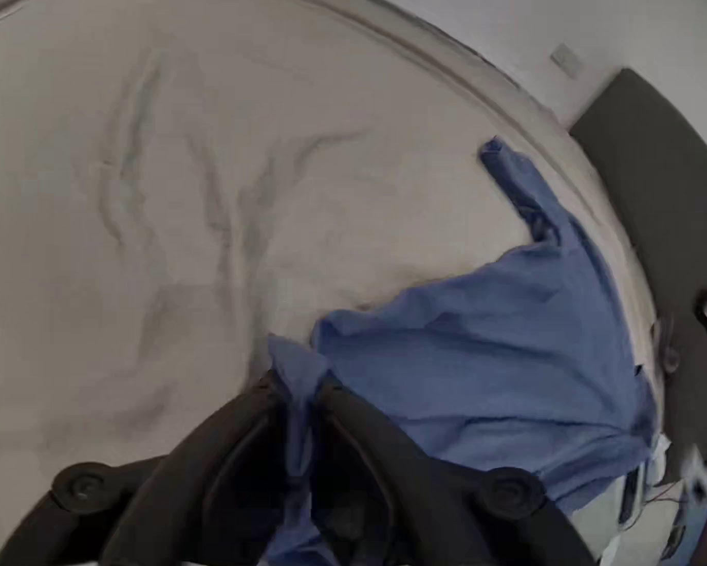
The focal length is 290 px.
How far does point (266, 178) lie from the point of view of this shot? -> Approximately 176 millimeters
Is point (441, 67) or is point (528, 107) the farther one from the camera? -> Point (528, 107)
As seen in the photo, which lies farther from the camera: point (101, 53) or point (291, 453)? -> Point (101, 53)
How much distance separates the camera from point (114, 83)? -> Approximately 146 millimeters
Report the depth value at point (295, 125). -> Approximately 210 millimeters
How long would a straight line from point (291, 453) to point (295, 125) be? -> Approximately 225 millimeters
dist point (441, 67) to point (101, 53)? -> Approximately 586 millimeters
